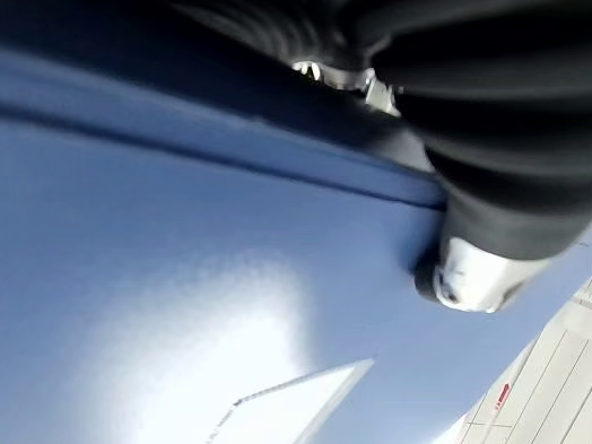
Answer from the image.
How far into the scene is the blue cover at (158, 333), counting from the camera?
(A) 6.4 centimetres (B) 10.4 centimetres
A
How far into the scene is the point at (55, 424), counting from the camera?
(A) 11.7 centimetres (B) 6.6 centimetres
B
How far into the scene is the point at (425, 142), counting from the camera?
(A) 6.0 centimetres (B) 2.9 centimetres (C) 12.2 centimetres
A
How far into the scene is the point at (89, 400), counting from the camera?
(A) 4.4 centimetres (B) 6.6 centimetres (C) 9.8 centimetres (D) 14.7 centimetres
B
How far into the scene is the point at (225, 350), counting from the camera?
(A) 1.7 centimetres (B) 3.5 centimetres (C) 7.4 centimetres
C
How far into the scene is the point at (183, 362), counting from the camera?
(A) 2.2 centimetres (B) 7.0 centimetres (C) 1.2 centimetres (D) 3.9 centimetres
B
